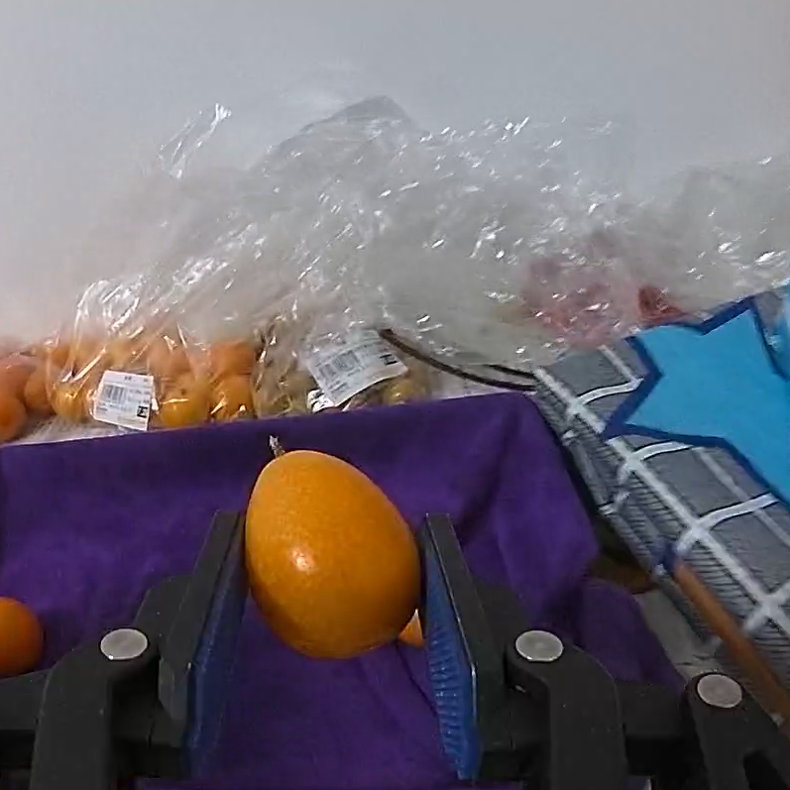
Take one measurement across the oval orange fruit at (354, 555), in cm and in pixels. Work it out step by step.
Physical size ≈ 3.2 cm
Edge pixels: (244, 555), (418, 555)
Size in the image = 418 - 244 = 174 px
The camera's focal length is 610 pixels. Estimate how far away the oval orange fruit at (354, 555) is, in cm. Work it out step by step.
Depth = focal length × physical size / size in the image = 610 × 3.2 / 174 = 11.2 cm
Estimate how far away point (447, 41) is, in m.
0.37
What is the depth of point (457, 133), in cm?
40.4
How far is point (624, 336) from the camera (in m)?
0.31
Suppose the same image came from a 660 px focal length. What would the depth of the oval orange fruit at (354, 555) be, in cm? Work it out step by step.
Depth = focal length × physical size / size in the image = 660 × 3.2 / 174 = 12.1 cm
